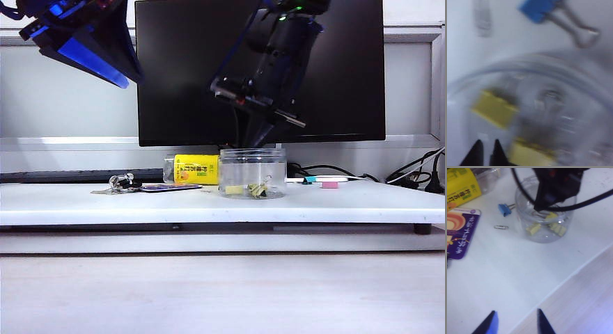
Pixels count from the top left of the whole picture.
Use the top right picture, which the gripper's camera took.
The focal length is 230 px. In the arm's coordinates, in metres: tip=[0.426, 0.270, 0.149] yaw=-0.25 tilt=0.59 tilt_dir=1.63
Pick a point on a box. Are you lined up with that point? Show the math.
Box: at (523, 115)
Going straight down, the gripper lands at: (514, 113)
Offset right in the image ≈ 0.005 m
Offset up in the image ≈ -0.003 m
Image right, in the arm's axes = (cos(yaw), sin(yaw)) = (cos(-0.25), sin(-0.25)) = (0.969, -0.247)
Image up, in the arm's axes = (-sin(yaw), cos(yaw)) = (0.247, 0.969)
Move = offset right · image right + offset up · image up = 0.005 · (0.969, -0.247) + (-0.003) · (0.247, 0.969) = (0.004, -0.004) m
Target = tip + move = (0.426, 0.270) + (0.004, -0.004) = (0.430, 0.266) m
Distance to move = √(0.004² + (-0.004)²) = 0.006 m
Lined up (within 0.02 m)? 0.006 < 0.02, so yes
